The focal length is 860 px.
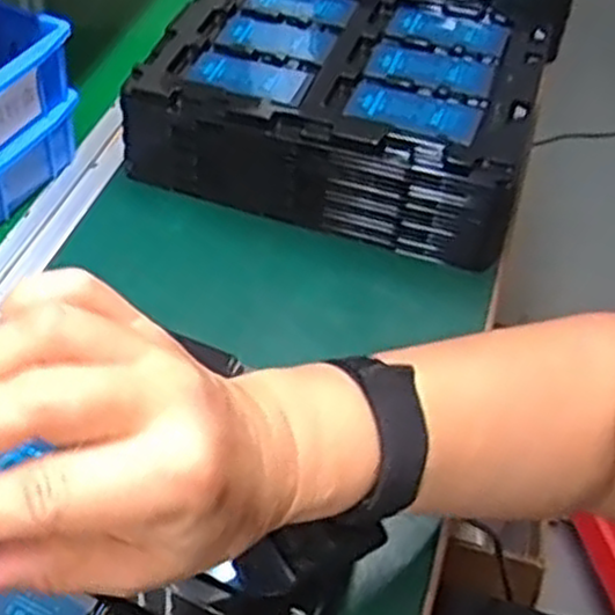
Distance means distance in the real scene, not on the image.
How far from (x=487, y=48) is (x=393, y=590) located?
0.403 m

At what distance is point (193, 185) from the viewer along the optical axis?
0.647 m

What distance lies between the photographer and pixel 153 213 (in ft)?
2.067

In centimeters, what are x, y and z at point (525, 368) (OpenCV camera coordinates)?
(9.0, 2.5, 38.9)

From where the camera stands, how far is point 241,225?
2.096 feet

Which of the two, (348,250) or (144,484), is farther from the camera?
(348,250)

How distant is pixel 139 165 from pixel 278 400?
1.210 ft

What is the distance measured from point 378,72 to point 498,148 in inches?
4.39

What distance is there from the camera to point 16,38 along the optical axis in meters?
0.619

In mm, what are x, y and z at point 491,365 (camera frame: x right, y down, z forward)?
(76, 23, 387)

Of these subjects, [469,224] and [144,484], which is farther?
[469,224]

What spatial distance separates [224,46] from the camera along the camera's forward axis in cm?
64.9

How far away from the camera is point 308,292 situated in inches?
24.49

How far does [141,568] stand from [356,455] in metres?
0.095

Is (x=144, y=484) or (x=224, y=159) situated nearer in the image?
(x=144, y=484)

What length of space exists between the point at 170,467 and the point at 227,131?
15.44 inches

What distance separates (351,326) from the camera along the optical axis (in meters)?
0.618

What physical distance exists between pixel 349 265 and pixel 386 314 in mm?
43

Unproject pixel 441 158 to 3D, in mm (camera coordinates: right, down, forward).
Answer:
(85, -98, 575)

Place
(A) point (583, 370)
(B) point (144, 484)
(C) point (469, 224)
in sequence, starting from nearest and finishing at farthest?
1. (B) point (144, 484)
2. (A) point (583, 370)
3. (C) point (469, 224)

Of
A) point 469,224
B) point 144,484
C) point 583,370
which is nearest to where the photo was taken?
point 144,484

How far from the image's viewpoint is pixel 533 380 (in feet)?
1.274

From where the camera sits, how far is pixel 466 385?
0.384 metres
